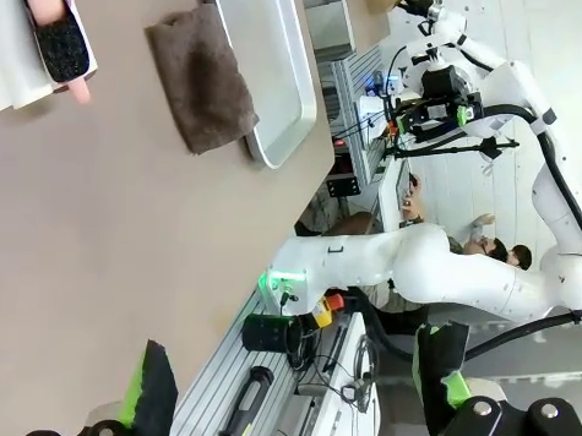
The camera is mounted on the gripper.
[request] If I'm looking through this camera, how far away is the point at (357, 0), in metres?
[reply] 2.042 m
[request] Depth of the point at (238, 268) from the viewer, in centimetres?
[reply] 60.9 cm
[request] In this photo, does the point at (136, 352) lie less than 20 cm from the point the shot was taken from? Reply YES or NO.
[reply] NO
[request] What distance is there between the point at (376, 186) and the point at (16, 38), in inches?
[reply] 83.0 in
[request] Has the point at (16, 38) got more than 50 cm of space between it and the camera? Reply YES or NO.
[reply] NO
